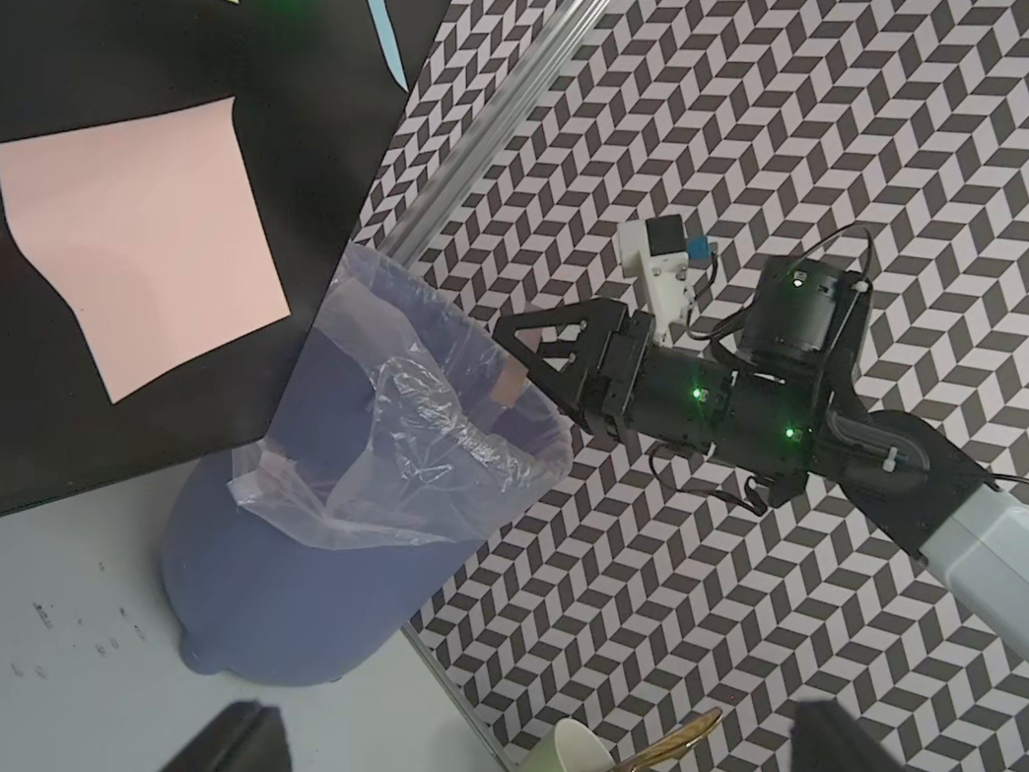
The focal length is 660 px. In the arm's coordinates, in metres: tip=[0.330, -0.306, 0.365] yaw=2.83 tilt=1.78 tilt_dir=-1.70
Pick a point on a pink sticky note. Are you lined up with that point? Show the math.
Pink sticky note: pixel (139, 240)
Where the gripper would land if lowered straight down: below the image
Error right in the image ≈ -0.121 m
Error up in the image ≈ 0.128 m
Image right, in the arm's axes = (cos(yaw), sin(yaw)) = (cos(2.83), sin(2.83)) = (-0.952, 0.307)
Image up, in the arm's axes = (-sin(yaw), cos(yaw)) = (-0.307, -0.952)
Move = error right × image right + error up × image up = -0.121 × (-0.952, 0.307) + 0.128 × (-0.307, -0.952) = (0.076, -0.159) m
Target = tip + move = (0.330, -0.306) + (0.076, -0.159) = (0.406, -0.465) m
Length of the move = √(0.076² + (-0.159)²) = 0.176 m
Lined up (within 0.02 m)? 0.176 ≥ 0.02, so no
